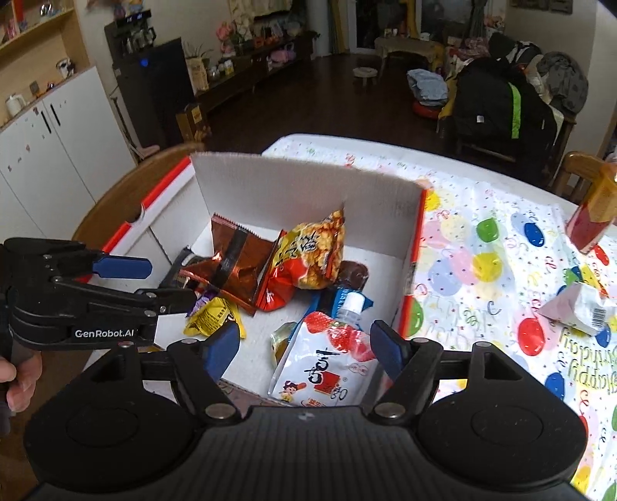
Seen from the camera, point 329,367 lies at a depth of 202 millimeters.
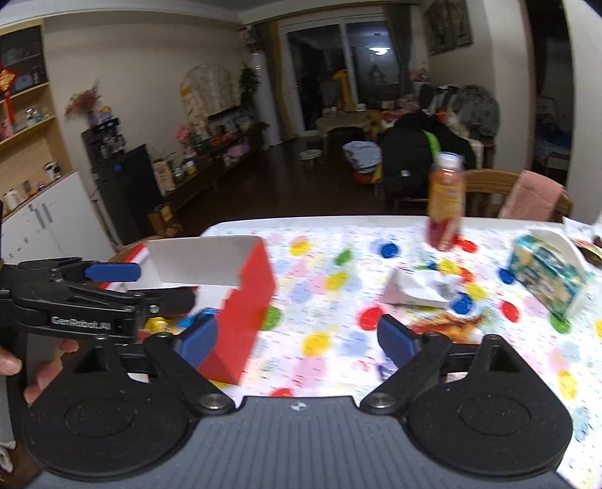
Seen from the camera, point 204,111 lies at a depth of 3105 millimeters.
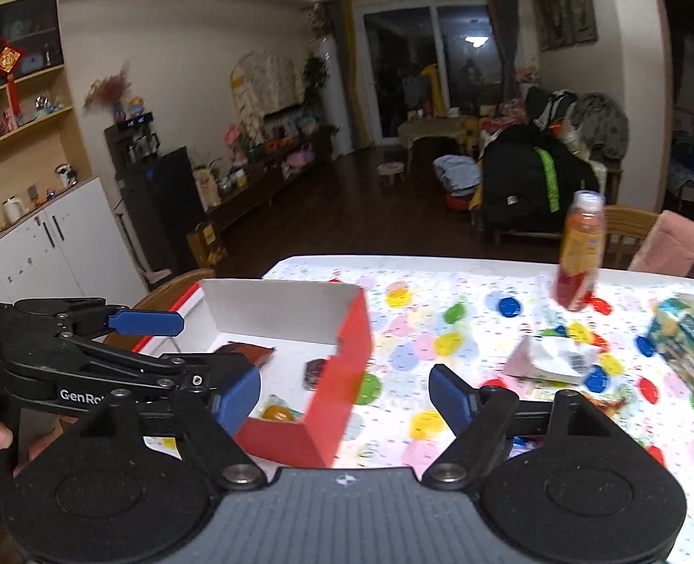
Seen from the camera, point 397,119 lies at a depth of 4488 millimeters.
